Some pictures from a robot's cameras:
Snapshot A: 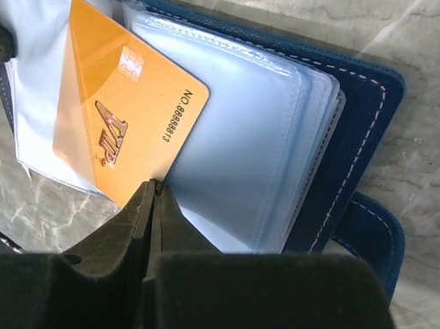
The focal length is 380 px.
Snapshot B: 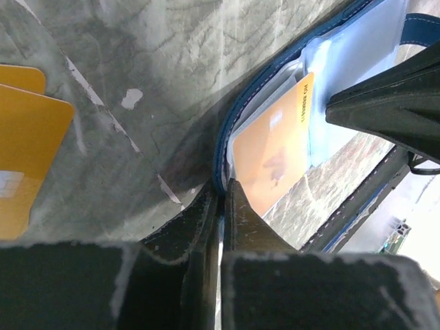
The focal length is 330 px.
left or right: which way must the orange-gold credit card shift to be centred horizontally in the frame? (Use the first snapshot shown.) right
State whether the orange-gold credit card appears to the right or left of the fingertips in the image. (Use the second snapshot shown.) left
